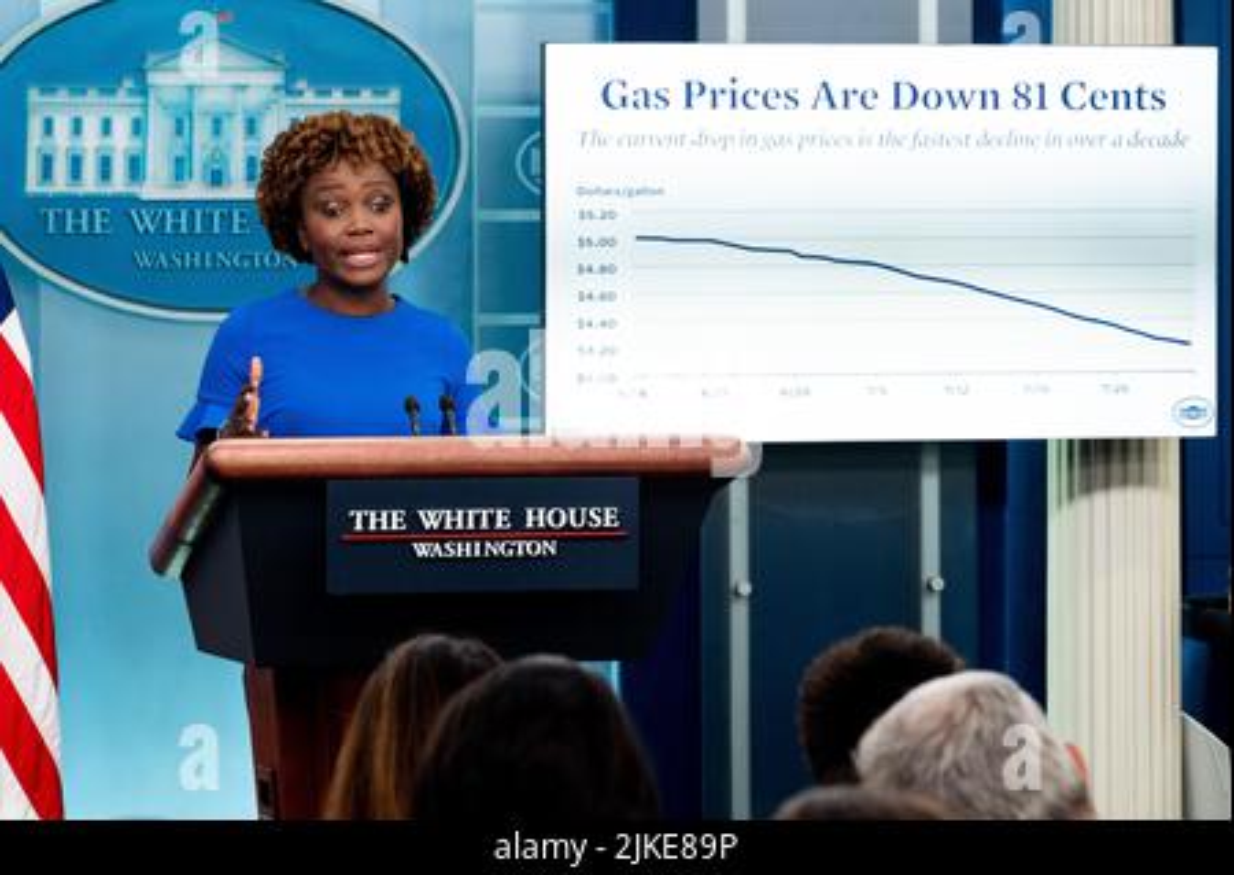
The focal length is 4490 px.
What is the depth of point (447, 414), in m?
6.042
